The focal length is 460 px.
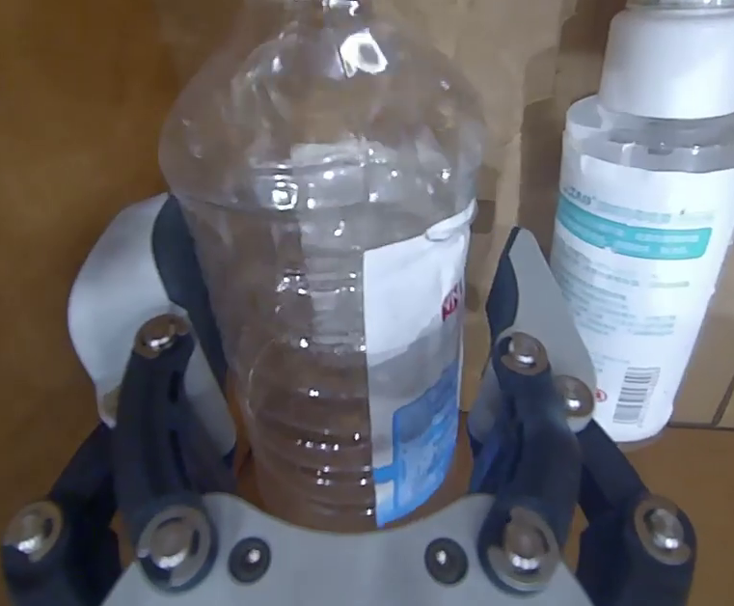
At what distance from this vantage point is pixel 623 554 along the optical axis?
72 millimetres

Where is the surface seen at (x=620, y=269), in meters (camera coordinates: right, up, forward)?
(0.057, 0.007, 0.105)

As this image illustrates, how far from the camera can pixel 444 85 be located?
0.083 metres

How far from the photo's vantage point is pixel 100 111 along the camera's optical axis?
9.6cm

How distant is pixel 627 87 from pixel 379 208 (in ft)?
0.189

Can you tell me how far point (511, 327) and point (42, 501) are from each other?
8.7cm

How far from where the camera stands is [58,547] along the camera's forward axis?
0.068 m

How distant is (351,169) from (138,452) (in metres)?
0.057

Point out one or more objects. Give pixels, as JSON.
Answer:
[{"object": "ribbed clear bottle", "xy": [320, 181]}]

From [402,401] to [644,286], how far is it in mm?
60

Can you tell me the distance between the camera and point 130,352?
86mm

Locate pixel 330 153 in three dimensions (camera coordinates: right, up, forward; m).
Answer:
(-0.006, 0.025, 0.076)

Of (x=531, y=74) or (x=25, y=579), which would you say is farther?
(x=531, y=74)

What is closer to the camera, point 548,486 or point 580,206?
point 548,486

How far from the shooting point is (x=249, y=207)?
0.081 meters

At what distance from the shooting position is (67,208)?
0.297ft

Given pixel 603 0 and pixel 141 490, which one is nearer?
pixel 141 490

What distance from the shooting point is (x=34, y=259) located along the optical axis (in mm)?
85
